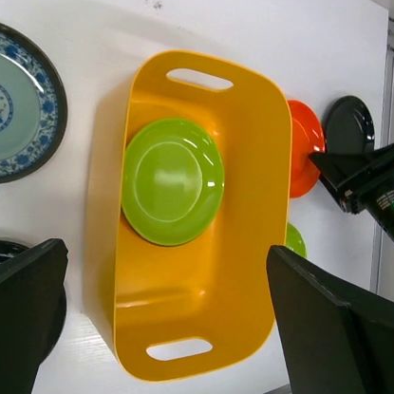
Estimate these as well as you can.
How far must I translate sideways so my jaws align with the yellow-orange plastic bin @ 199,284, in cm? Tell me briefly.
3.1 centimeters right, more or less.
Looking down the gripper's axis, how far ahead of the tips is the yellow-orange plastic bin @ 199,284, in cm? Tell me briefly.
16.1 centimeters in the pointing direction.
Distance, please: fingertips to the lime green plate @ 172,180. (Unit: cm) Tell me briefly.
About 30.3 centimeters.
